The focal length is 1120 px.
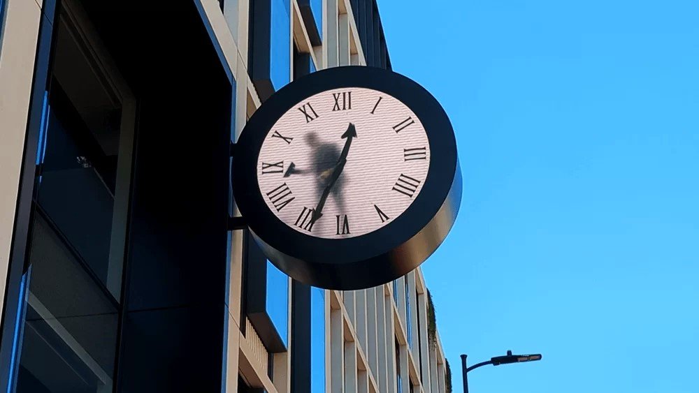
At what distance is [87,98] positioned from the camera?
31.2 feet

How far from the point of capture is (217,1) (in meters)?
10.6

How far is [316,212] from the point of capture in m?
8.58

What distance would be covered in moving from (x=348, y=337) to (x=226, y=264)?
1128 centimetres

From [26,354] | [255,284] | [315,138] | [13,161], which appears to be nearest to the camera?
[13,161]

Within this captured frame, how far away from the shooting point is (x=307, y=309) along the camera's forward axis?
15023 millimetres

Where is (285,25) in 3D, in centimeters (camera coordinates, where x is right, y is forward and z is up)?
(-83, 1465, 223)

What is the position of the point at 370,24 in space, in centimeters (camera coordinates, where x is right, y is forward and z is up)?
(56, 2938, 451)

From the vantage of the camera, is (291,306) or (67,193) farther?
(291,306)

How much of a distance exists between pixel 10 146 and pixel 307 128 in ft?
12.4

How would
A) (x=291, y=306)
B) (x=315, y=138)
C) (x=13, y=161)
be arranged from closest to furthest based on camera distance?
(x=13, y=161), (x=315, y=138), (x=291, y=306)

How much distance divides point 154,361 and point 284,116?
2.26 metres

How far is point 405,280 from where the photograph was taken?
32.7m

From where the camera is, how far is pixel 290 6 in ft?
51.3

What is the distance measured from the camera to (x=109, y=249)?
941 centimetres

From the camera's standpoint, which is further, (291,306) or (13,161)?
(291,306)

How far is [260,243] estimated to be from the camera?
866 centimetres

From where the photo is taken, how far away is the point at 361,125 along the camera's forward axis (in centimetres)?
910

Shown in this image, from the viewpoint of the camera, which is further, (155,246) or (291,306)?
(291,306)

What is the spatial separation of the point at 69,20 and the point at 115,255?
1.98 metres

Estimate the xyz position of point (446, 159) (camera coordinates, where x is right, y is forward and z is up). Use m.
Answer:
(0.75, 8.65, 0.29)

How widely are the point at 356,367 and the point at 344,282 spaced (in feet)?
42.8

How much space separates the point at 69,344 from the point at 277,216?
182 centimetres
